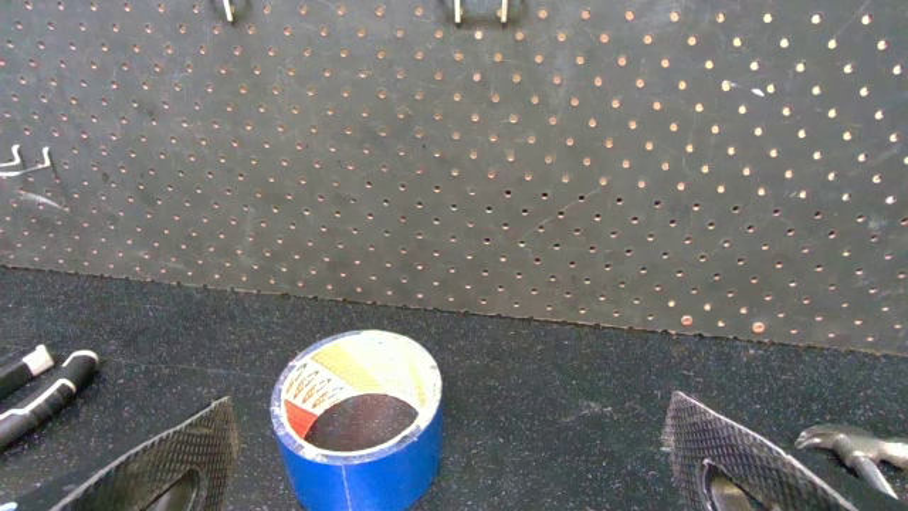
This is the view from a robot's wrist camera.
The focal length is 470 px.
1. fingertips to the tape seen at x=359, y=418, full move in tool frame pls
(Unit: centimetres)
5.9 cm left, 14.7 cm down, 13.1 cm forward
